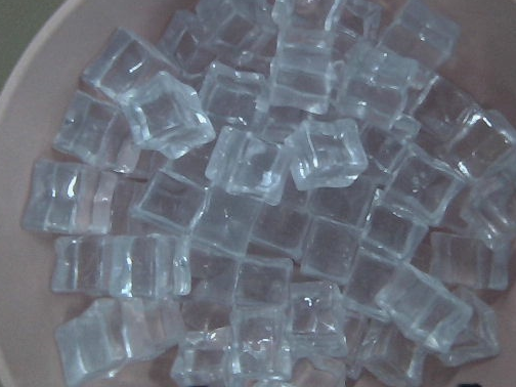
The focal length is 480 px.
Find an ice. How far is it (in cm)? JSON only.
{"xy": [329, 151], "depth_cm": 17.7}
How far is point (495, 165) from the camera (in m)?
0.178
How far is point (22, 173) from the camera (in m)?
0.155
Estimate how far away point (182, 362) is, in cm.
18.7
